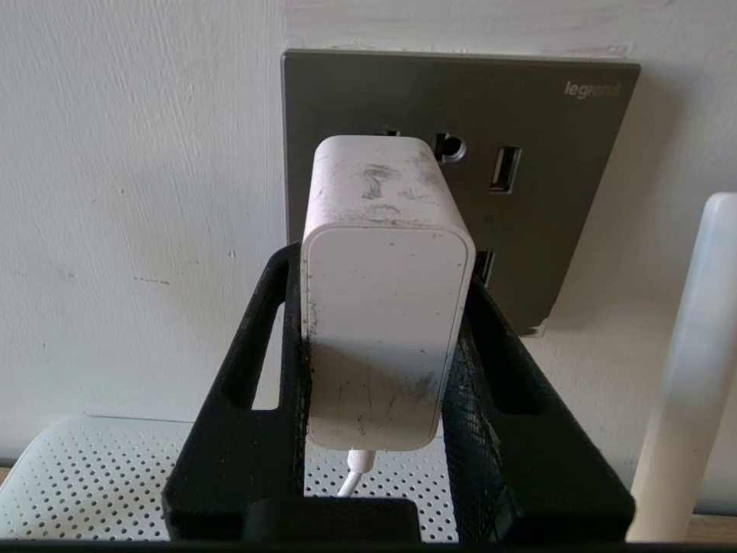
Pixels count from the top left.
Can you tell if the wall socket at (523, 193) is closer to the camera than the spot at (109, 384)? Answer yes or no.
yes

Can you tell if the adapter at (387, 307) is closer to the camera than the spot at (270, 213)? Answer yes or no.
yes

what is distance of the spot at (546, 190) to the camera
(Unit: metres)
0.151

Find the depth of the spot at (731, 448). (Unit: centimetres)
25.1

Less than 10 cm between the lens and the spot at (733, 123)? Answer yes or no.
no

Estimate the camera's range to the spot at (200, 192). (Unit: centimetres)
16.1

